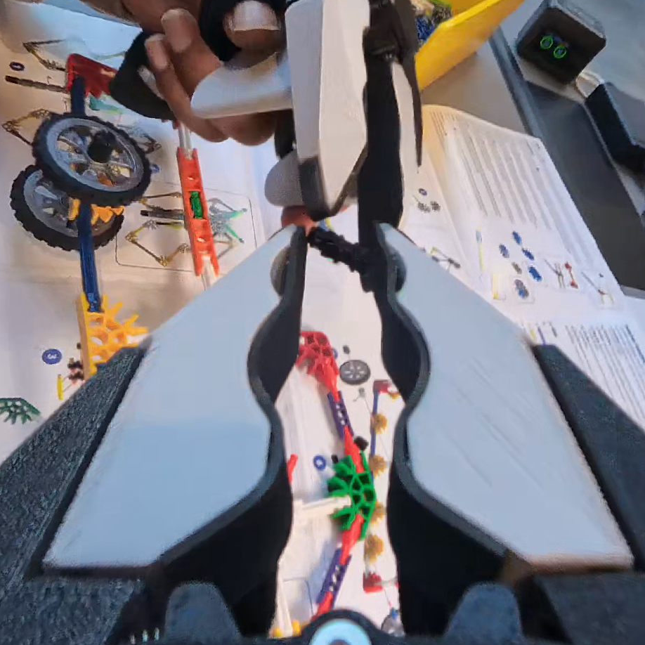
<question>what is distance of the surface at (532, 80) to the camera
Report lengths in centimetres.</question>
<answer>57.4 centimetres.</answer>
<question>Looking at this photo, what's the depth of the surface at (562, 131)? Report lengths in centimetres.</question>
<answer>54.0 centimetres.</answer>
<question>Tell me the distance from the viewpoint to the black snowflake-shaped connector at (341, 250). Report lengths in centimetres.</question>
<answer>15.1 centimetres.</answer>
